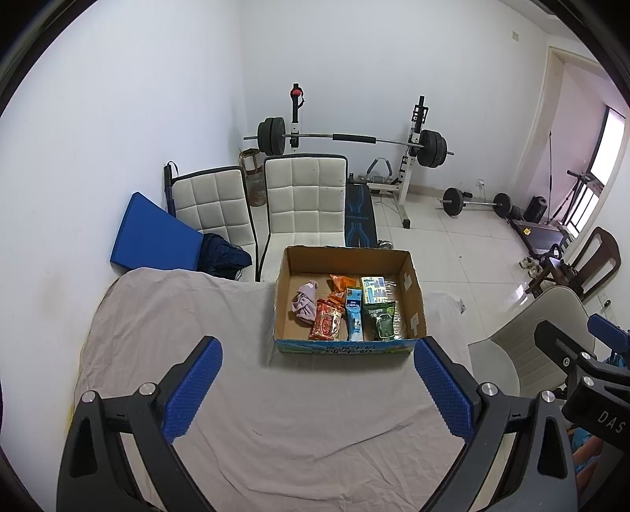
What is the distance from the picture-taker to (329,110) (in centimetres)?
170.6

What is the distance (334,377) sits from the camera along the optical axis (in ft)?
1.670

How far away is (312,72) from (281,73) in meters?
0.243

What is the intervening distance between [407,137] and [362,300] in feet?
6.217

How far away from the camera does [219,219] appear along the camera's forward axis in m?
1.096

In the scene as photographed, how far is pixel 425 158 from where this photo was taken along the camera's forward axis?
1640 mm

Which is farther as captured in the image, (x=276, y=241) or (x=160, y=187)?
(x=276, y=241)

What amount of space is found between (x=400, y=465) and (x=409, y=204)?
2223 millimetres

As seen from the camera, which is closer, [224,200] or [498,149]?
[224,200]

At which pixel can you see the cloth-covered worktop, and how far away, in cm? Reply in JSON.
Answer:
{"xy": [275, 413], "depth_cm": 44.9}

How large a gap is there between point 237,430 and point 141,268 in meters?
0.599

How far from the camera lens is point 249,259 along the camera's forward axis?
1.126 metres

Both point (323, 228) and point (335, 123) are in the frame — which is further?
point (335, 123)

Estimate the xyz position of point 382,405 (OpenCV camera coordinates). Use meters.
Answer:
(0.146, 0.310, 0.462)

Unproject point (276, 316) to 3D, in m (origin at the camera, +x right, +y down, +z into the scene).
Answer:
(-0.088, 0.106, 0.508)

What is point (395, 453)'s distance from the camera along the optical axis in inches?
15.13

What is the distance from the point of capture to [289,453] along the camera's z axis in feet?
1.277

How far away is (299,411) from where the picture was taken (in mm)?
455
